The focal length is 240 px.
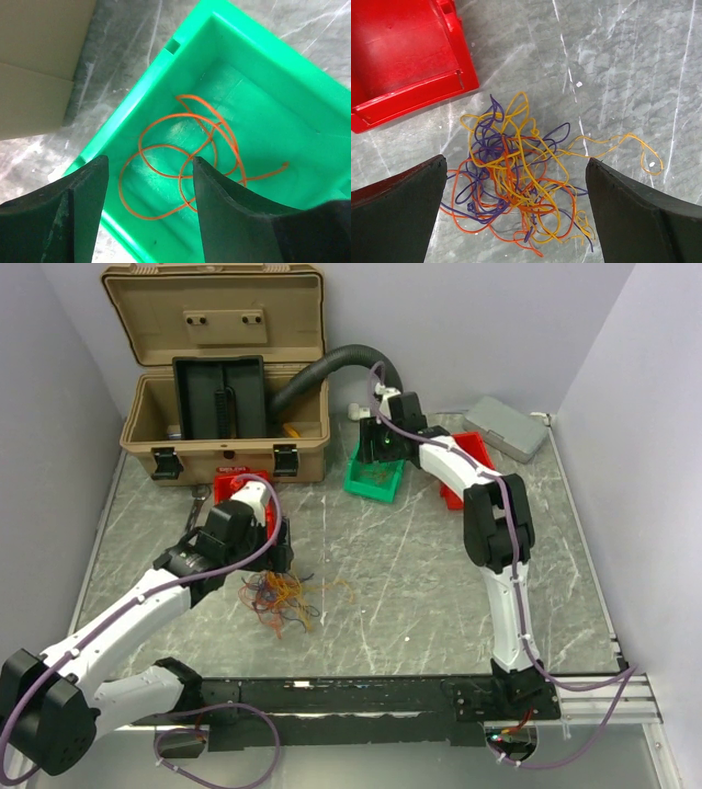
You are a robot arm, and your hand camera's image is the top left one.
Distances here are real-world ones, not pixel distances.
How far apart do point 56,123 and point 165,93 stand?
122 millimetres

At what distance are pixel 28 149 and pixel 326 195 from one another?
265 millimetres

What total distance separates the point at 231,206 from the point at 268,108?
0.14 metres

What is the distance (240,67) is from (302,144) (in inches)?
3.03

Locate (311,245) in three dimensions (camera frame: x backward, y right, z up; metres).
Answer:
(-0.040, 0.022, -0.018)

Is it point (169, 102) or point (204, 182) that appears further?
point (169, 102)

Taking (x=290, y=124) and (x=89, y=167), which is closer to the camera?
(x=89, y=167)

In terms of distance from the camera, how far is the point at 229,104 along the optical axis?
0.20 meters

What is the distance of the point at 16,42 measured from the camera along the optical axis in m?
0.14

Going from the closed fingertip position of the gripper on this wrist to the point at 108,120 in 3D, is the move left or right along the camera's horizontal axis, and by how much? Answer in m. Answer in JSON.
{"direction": "left", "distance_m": 0.024}

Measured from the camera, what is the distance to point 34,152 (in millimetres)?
245

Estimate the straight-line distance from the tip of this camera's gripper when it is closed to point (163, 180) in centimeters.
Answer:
7.1

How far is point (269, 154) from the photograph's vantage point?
0.20 m

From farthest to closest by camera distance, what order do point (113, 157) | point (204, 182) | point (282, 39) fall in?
1. point (282, 39)
2. point (113, 157)
3. point (204, 182)

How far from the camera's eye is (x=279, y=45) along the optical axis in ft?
0.39

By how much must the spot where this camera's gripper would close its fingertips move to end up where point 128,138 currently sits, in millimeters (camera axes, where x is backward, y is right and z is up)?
(-16, -17, 13)

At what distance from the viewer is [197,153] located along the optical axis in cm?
20.7

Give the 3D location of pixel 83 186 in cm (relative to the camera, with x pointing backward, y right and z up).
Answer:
(-9.7, -3.8, -2.3)

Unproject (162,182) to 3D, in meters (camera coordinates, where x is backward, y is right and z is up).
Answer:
(-0.215, -0.012, -0.046)

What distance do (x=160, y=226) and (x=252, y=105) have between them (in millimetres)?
129

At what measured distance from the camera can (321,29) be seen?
0.19m

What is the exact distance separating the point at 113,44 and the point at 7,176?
19.0 centimetres

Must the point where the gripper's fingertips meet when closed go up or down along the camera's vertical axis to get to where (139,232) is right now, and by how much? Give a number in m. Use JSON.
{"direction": "down", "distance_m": 0.062}

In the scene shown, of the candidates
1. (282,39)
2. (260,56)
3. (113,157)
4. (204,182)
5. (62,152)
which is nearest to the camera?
(204,182)

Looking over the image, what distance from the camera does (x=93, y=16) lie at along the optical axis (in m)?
0.22

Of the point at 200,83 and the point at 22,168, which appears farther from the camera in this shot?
the point at 22,168

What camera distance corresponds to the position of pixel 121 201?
199mm
